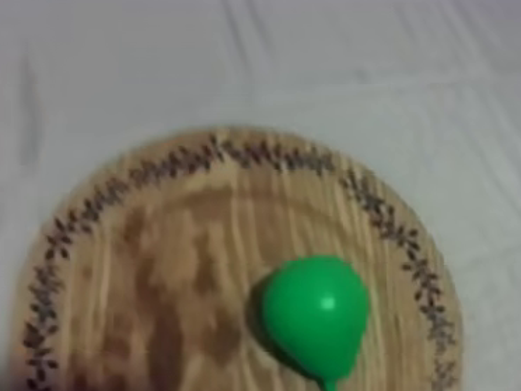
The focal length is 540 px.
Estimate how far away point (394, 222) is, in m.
0.408
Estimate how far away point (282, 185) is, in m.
0.400
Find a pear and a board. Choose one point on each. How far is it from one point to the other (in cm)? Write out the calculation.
Pear: at (315, 314), depth ≈ 32.6 cm
Board: at (161, 303), depth ≈ 35.7 cm
Offset in the image plane ≈ 10.5 cm
Depth offset = 35.7 − 32.6 = 3.1 cm
Distance = √(offset in the image plane² + depth offset²) = √(10.5² + 3.1²) = 10.9 cm
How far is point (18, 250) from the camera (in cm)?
34.6
